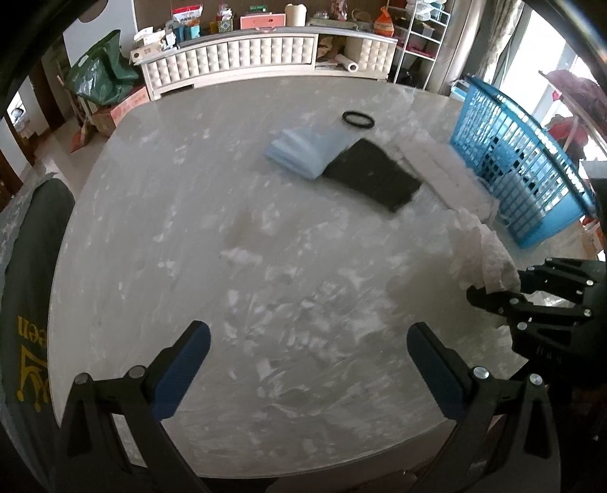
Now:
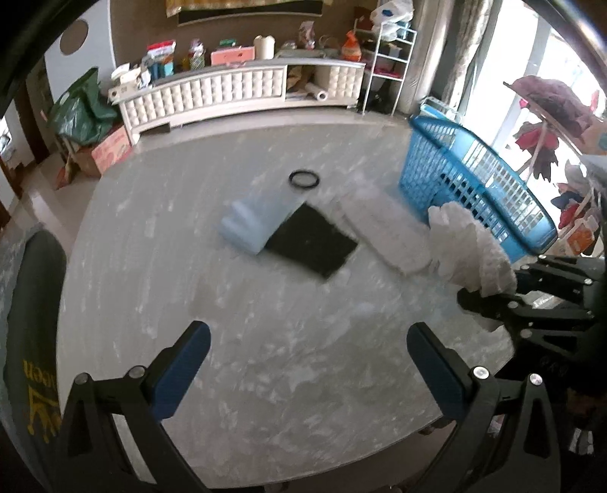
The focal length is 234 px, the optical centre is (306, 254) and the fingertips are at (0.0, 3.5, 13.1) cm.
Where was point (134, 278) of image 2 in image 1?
[156, 204]
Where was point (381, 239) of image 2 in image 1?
[443, 184]
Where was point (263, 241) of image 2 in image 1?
[322, 167]
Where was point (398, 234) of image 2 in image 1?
[459, 182]
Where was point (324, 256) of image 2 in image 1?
[390, 190]
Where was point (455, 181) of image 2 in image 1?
[507, 147]
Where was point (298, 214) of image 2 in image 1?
[358, 147]
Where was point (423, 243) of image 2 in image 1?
[484, 195]
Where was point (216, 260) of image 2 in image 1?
[263, 185]
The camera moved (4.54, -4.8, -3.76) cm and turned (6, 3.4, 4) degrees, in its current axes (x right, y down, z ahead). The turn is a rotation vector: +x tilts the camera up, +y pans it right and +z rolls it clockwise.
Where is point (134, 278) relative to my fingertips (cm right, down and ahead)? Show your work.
Same point in image 1: (156, 204)
Lens distortion: too large to triangulate
Estimated depth ≈ 23.1 cm
Right of the camera ≈ -21.3 cm
Down from the camera ≈ 3.0 cm
From the fingertips = (right, down, depth) − fingertips = (-21.3, 3.0, 23.1) − (0.0, 3.5, 13.1) = (-21.3, -0.5, 10.0) cm
Would closing now pinch that exact spot? no
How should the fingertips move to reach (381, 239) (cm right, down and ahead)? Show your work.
Same point in image 1: (443, 184)
Lens distortion: too large to triangulate
Estimated depth ≈ 28.6 cm
Right of the camera ≈ 9.5 cm
Down from the camera ≈ -1.9 cm
From the fingertips = (right, down, depth) − fingertips = (9.5, -1.9, 28.6) − (0.0, 3.5, 13.1) = (9.5, -5.4, 15.5) cm
Would closing now pinch that exact spot? no
